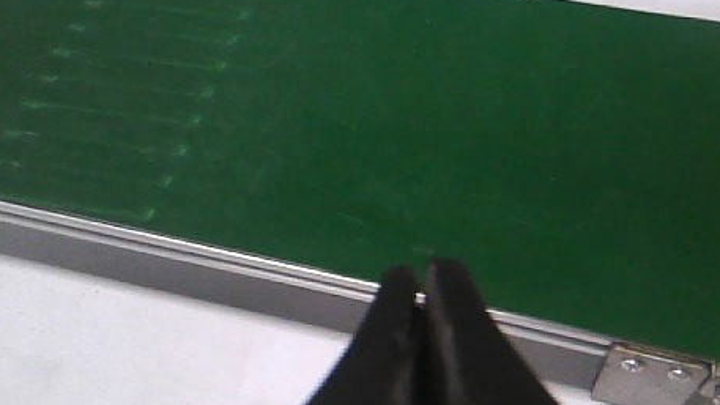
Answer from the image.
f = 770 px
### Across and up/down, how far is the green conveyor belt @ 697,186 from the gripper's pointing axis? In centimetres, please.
right: 10.1, then down: 6.0

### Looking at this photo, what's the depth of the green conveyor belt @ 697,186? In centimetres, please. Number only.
29.6

